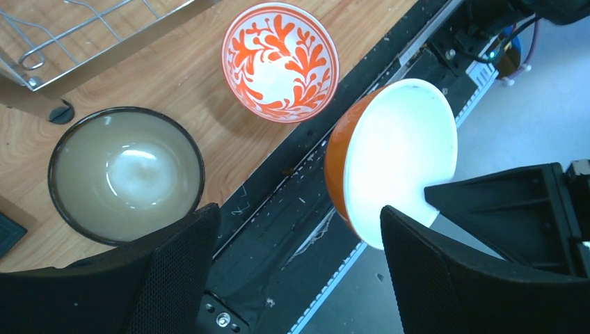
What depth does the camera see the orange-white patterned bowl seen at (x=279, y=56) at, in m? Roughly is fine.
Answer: 0.32
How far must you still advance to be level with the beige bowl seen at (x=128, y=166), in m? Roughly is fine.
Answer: 0.10
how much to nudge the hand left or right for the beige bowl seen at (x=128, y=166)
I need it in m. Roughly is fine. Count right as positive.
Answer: -0.16
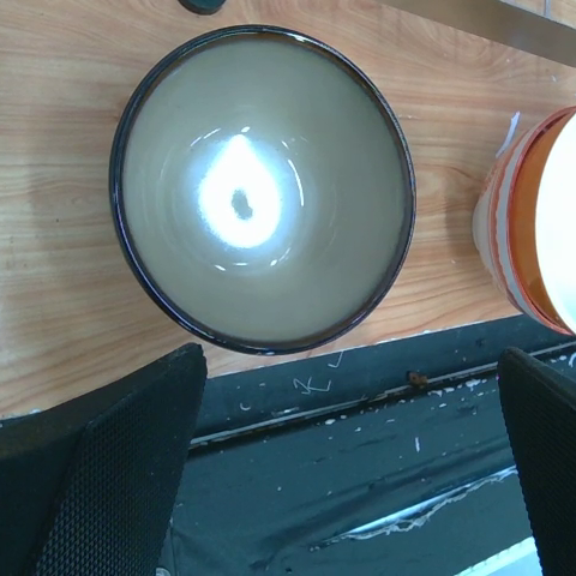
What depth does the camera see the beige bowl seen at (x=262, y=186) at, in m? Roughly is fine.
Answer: 0.23
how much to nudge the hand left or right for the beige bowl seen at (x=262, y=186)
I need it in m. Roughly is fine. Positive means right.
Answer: -0.04
